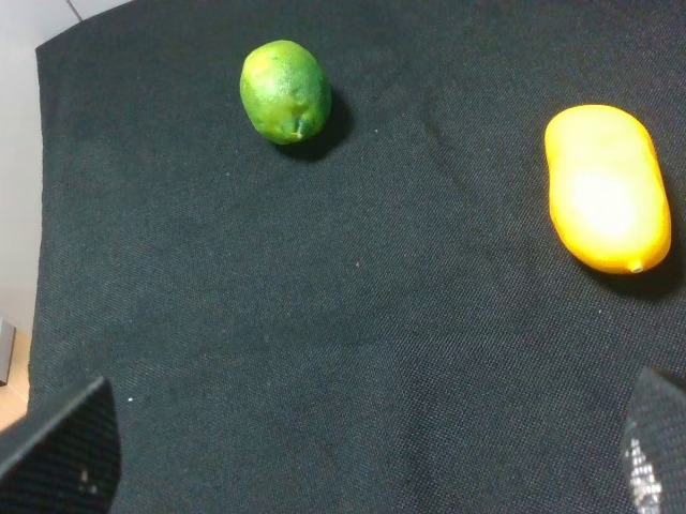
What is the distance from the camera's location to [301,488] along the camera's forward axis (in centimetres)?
28.2

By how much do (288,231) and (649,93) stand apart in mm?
200

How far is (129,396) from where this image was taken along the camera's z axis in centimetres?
32.7

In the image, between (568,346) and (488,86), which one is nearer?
(568,346)

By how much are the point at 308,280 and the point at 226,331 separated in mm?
49

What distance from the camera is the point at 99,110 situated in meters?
0.45

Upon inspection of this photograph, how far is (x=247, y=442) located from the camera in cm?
30.0

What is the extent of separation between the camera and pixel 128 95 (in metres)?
0.45

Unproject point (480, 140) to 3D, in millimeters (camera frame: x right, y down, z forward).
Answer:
(74, -58, 348)

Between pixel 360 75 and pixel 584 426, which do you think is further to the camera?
pixel 360 75

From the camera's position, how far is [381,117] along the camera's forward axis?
0.37 m

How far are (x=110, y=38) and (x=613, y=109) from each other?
0.36 meters

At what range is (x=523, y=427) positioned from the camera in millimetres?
275

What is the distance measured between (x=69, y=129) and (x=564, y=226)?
33.4cm

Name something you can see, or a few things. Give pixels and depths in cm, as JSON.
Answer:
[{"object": "green lime", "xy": [284, 91], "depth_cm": 34.9}, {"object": "yellow-orange oblong fruit", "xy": [608, 186], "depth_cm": 28.0}]

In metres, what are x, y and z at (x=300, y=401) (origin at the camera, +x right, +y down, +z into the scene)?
(-0.019, 0.071, 0.306)

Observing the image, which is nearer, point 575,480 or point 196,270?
point 575,480

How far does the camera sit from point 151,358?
0.34 meters
